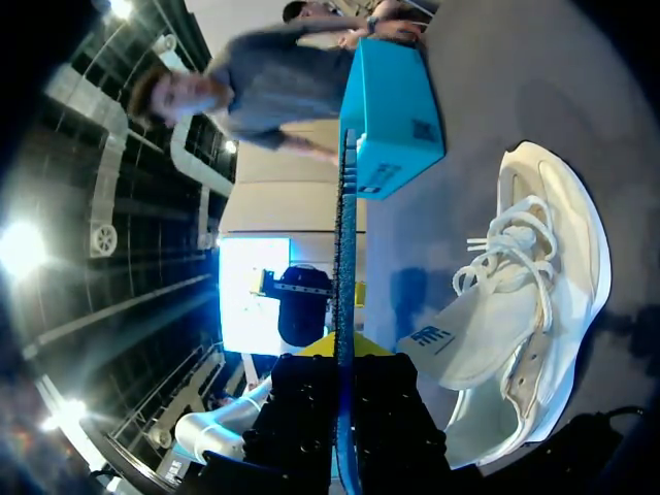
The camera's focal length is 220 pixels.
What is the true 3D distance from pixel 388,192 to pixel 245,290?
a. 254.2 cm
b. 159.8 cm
b.
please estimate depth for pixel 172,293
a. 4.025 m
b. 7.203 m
a.
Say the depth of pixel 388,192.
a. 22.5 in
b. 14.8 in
a.
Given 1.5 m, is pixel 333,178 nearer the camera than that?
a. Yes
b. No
b.
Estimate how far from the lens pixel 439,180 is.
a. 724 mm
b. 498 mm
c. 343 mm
c.
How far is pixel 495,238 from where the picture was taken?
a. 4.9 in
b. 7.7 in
a.
